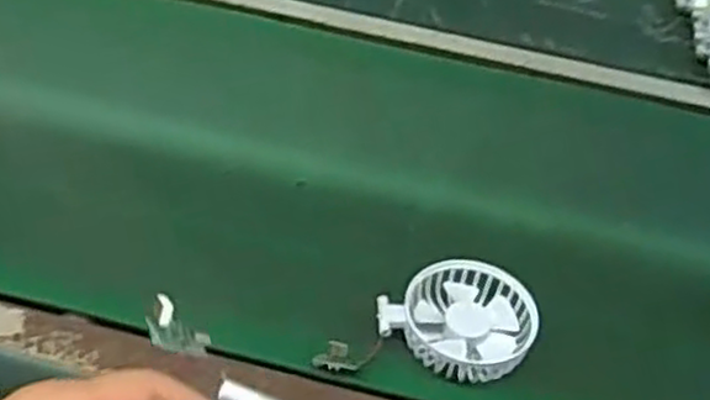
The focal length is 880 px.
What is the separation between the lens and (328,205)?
0.704 m

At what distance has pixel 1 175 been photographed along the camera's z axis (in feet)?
2.278

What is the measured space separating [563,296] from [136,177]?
1.133ft

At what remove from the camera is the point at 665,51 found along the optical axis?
92.3cm

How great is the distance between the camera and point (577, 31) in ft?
3.074

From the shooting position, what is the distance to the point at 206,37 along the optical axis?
2.820ft

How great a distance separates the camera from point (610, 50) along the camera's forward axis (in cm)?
91.6

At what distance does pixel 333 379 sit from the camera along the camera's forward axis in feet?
1.884

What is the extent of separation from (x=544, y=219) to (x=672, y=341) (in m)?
0.141

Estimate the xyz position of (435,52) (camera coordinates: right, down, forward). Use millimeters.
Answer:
(79, -143, 890)

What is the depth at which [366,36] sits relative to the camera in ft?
2.918

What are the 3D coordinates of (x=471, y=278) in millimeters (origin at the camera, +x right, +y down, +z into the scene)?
(83, 56, 629)

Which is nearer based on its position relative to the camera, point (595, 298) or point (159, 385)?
point (159, 385)

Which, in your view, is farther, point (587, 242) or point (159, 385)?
point (587, 242)

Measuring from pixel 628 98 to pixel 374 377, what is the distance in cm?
42.9

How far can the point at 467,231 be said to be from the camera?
70.5 centimetres

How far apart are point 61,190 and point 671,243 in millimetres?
481

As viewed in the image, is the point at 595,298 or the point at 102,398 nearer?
the point at 102,398

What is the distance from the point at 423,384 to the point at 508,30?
46.5 centimetres

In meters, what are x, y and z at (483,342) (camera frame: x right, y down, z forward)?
(0.087, 0.097, 0.594)

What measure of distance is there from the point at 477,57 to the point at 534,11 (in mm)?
115
